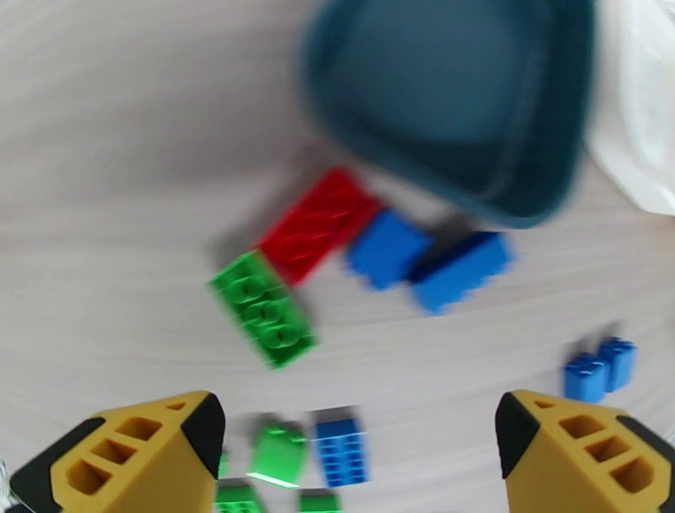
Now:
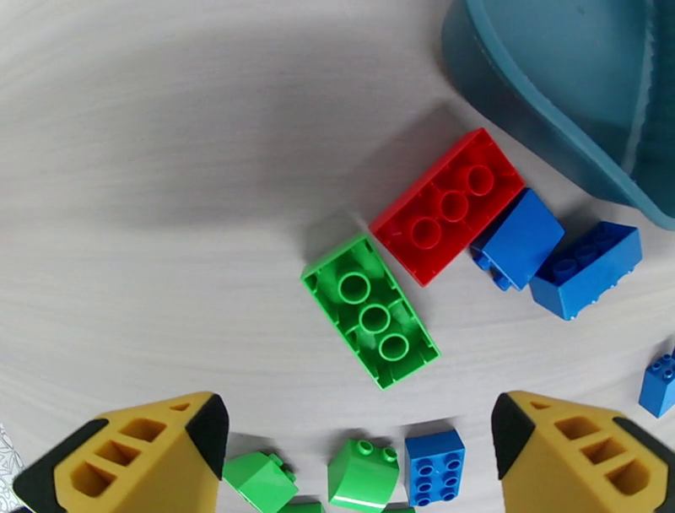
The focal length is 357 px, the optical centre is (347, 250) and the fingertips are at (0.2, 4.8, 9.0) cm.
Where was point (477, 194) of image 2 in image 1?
[336, 215]
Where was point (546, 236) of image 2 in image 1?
[404, 245]
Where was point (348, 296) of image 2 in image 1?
[243, 296]
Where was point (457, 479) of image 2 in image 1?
[364, 463]
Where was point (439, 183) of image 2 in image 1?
[306, 209]
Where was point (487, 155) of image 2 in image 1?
[347, 185]
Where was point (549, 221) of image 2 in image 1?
[404, 233]
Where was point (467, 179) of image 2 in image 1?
[328, 204]
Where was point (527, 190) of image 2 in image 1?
[385, 209]
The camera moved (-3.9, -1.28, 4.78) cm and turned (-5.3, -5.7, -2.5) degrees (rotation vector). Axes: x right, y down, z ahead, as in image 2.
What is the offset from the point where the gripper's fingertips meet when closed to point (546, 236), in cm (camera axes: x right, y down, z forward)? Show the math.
Match in image 1: (404, 245)
Lens distortion: too large to triangulate
Estimated depth ≈ 14.7 cm
Right of the camera ≈ 9.3 cm
Down from the camera ≈ -0.6 cm
From the fingertips = (right, down, depth) - fingertips = (9.3, -0.6, 14.7) - (0.2, 4.8, 9.0) = (9.1, -5.4, 5.7) cm
Would the fingertips close on that exact spot? no
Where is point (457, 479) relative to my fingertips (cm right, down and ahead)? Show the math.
Match in image 1: (364, 463)
Lens distortion: too large to triangulate
Estimated depth ≈ 16.3 cm
Right of the camera ≈ 6.3 cm
Down from the camera ≈ 13.2 cm
From the fingertips = (right, down, depth) - fingertips = (6.3, 13.2, 16.3) - (0.2, 4.8, 9.0) = (6.1, 8.4, 7.3) cm
Would the fingertips close on that exact spot? no
